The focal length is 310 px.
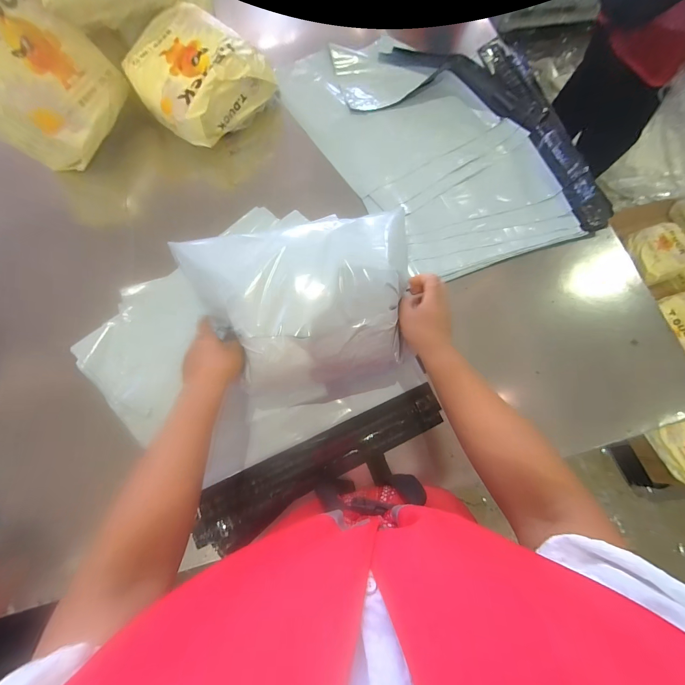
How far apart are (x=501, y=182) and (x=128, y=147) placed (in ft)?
2.863

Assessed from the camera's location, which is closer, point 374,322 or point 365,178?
point 374,322

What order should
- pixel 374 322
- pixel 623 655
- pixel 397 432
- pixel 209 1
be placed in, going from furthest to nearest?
pixel 209 1 → pixel 397 432 → pixel 374 322 → pixel 623 655

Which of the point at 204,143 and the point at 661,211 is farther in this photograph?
the point at 661,211

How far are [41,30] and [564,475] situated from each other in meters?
1.049

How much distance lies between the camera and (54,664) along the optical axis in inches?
7.10

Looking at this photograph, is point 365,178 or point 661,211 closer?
point 365,178

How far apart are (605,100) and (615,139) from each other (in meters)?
0.166

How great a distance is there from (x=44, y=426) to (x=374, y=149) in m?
0.923

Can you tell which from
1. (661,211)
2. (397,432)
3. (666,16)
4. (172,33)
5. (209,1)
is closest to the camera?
(397,432)

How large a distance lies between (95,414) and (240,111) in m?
0.786

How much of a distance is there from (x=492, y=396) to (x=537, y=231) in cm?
48.9

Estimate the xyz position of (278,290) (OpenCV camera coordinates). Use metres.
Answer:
(-0.092, -0.075, 0.448)

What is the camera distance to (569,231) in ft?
2.127

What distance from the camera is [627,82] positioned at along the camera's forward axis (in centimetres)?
113.6

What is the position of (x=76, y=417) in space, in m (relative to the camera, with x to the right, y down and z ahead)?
(-0.615, 0.173, 0.720)

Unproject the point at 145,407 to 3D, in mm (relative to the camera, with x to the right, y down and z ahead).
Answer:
(-331, 108, 521)

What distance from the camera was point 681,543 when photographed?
4.259 feet

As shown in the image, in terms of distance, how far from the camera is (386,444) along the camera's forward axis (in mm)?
524

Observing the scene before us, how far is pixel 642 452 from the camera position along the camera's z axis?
50.00 inches

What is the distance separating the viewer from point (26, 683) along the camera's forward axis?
0.172m

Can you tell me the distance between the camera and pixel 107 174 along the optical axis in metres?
0.755

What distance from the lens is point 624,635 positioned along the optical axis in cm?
15.5
